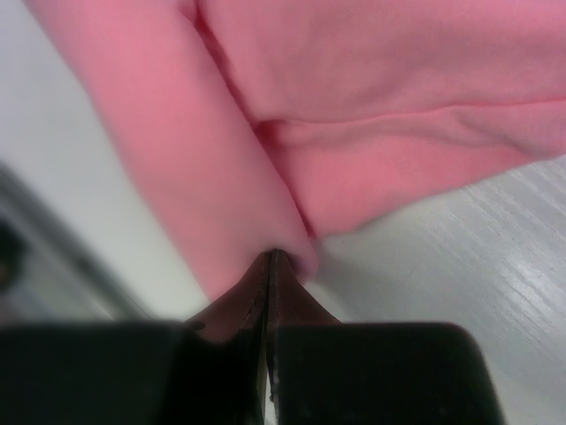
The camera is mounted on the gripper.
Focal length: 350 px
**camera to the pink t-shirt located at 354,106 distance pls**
11.5 cm

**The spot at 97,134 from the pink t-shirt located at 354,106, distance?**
14.0 cm

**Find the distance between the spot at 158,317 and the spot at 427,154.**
18.3 cm

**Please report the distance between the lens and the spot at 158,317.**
21.7 cm

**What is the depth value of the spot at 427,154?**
11.2 cm

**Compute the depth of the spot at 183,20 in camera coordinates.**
11.9 cm

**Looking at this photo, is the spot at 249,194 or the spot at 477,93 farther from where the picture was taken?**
The spot at 249,194

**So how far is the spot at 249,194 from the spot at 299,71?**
4.6 cm

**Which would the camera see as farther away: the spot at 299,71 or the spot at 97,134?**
The spot at 97,134

